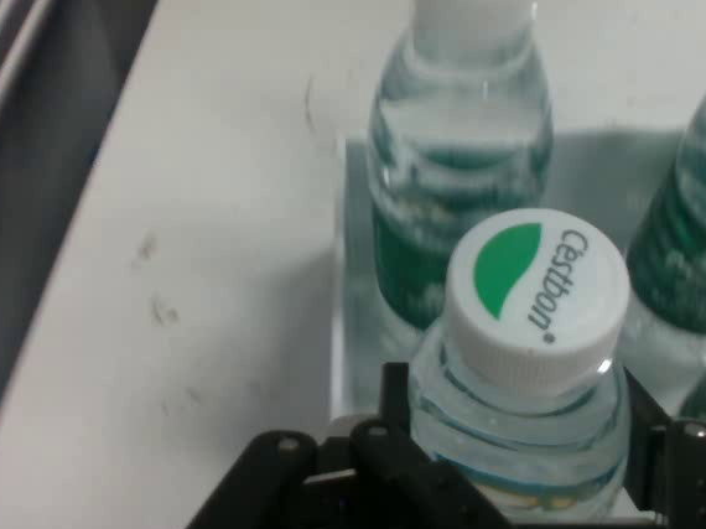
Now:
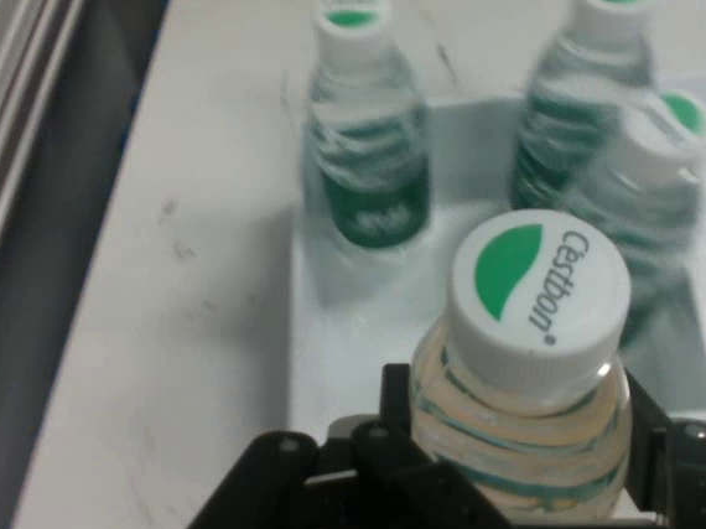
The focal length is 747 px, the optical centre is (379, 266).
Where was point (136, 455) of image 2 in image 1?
out of view
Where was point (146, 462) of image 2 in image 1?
out of view
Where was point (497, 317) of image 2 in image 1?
moved
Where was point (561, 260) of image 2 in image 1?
moved
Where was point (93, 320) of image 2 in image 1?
[30, 403]
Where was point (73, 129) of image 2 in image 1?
[33, 142]
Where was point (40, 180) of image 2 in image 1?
out of view
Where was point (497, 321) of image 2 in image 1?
moved
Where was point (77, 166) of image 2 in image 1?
[34, 189]
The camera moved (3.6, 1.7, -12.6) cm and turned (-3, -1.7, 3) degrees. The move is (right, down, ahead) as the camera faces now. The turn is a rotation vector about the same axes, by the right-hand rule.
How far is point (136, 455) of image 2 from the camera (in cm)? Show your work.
Same point in image 1: out of view, so can't triangulate
Depth by eye ≈ 42.6 cm
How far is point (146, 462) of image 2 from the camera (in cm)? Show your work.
Same point in image 1: out of view, so can't triangulate
Depth by eye ≈ 42.3 cm
